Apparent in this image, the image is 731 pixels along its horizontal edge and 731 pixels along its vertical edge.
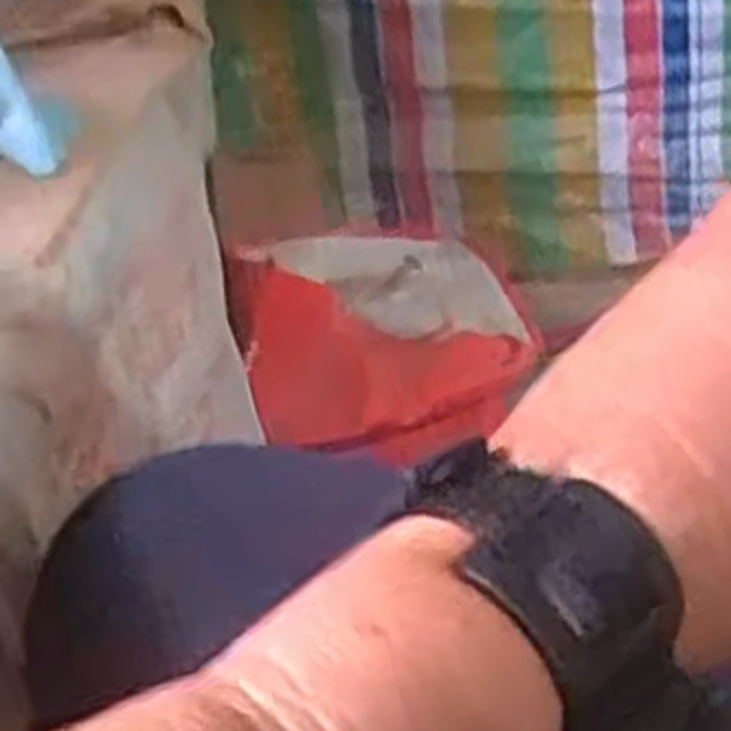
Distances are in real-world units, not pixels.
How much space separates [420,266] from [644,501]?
39.01 inches

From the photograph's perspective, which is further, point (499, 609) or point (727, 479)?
point (727, 479)

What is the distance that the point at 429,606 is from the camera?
23.9 centimetres

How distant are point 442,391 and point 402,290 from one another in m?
0.10

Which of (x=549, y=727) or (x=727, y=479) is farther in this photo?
(x=727, y=479)

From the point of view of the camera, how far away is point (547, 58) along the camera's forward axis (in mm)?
1266

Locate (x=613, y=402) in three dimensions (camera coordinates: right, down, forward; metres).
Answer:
(0.050, 0.008, 0.287)

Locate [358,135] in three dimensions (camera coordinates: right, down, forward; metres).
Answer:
(-0.005, -0.203, 1.266)

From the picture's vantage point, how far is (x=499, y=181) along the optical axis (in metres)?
1.31

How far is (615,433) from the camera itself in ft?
0.92

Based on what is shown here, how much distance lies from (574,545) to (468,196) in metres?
1.07

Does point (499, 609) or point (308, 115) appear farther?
point (308, 115)

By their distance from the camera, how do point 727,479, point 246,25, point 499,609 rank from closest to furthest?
point 499,609
point 727,479
point 246,25

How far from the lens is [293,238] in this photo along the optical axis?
1248 mm

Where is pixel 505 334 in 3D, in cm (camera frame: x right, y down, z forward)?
(12.7, -2.8, 128.2)

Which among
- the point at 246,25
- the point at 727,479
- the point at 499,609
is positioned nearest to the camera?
the point at 499,609

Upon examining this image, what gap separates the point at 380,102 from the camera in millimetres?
1272

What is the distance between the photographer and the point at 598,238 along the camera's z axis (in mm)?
1319

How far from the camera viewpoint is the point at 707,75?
1261 millimetres

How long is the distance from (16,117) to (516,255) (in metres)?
0.66

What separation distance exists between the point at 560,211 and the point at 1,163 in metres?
0.68

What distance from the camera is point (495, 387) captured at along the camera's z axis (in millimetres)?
1280

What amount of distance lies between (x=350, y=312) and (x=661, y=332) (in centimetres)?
91.4
